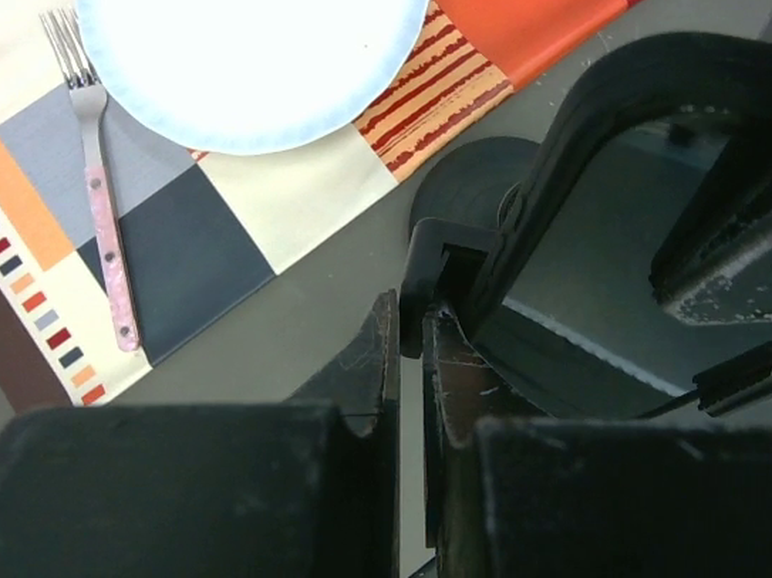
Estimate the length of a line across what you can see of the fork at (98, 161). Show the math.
Physical span ≈ 21.7 cm
Endpoints: (62, 9), (139, 333)
Span in pixels = √((139 - 62)² + (333 - 9)²) = 333 px
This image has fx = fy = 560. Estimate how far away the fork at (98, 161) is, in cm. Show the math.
Depth = focal length · physical span / span in pixels = 560 · 21.7 / 333 = 36.5 cm
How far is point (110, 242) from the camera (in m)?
0.333
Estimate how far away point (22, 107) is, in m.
0.353
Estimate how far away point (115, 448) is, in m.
0.033
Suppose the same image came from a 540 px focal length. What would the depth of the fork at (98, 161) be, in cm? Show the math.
Depth = focal length · physical span / span in pixels = 540 · 21.7 / 333 = 35.2 cm
